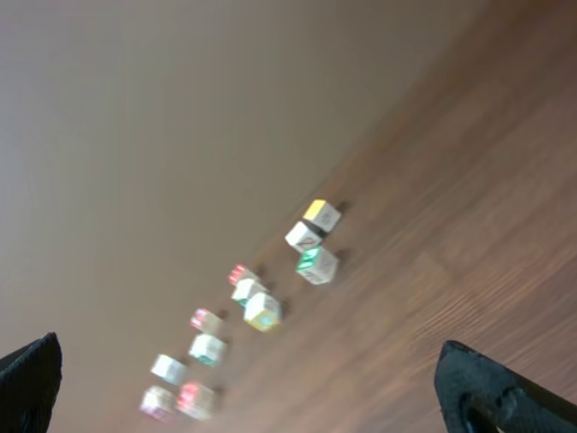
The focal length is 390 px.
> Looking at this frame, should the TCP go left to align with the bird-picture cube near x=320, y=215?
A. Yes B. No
B
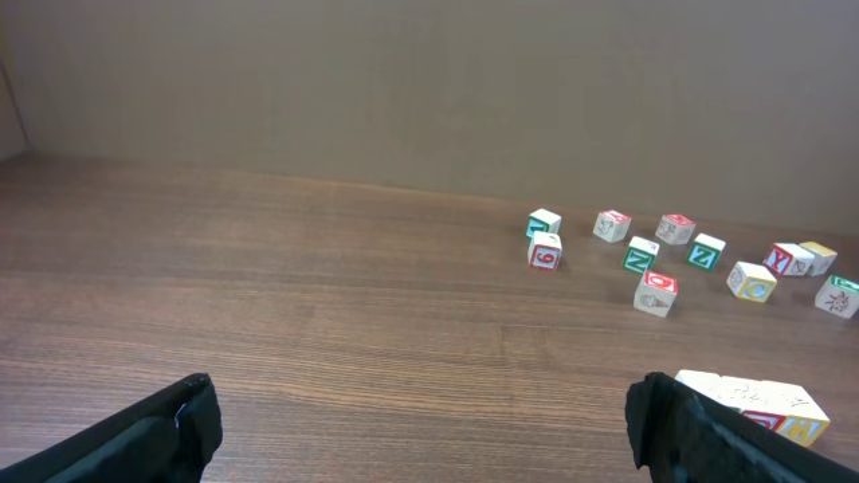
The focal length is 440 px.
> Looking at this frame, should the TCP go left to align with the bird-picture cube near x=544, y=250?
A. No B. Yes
A
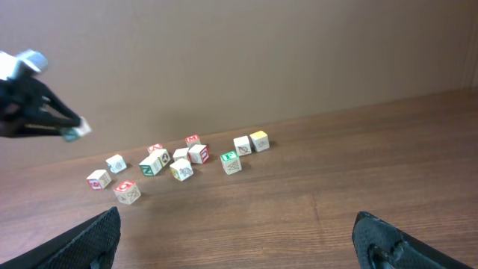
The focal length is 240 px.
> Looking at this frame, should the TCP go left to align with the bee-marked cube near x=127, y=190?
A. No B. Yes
B
